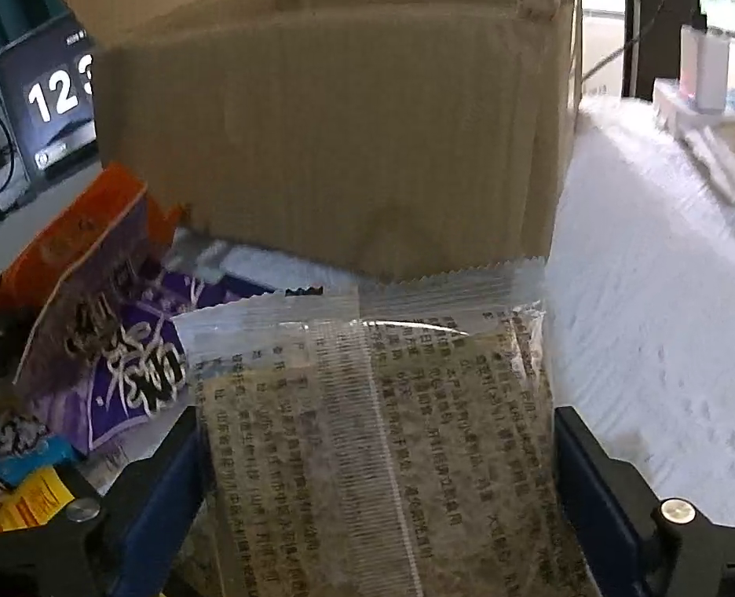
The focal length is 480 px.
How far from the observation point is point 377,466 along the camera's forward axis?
0.316 feet

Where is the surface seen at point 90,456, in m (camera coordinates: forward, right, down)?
(0.158, -0.106, 0.061)

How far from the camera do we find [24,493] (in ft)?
0.46

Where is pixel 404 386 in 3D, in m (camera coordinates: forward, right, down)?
(0.103, 0.008, 0.019)

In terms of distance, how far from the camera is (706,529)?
0.06 m

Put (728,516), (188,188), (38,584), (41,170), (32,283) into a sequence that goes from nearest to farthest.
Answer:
(38,584) < (728,516) < (32,283) < (188,188) < (41,170)

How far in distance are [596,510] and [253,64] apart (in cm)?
20.5

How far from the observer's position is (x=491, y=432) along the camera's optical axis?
3.90 inches

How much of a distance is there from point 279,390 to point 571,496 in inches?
2.62

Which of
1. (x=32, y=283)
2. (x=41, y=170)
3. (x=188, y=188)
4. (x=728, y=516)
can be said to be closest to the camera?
(x=728, y=516)

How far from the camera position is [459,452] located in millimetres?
97

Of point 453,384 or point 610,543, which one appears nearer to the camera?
point 610,543

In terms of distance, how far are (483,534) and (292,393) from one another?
0.166 ft

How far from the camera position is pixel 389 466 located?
0.10 metres

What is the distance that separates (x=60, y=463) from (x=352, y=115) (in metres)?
0.18

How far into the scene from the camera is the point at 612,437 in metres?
0.16

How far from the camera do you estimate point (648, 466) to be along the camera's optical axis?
149 millimetres

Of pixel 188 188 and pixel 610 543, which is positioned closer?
pixel 610 543

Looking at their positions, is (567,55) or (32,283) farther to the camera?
(32,283)

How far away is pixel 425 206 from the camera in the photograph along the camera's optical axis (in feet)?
0.63

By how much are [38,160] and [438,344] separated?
494mm

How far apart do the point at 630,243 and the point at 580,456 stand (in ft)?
0.60

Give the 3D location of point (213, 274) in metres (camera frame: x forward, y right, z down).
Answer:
(0.254, -0.084, -0.013)
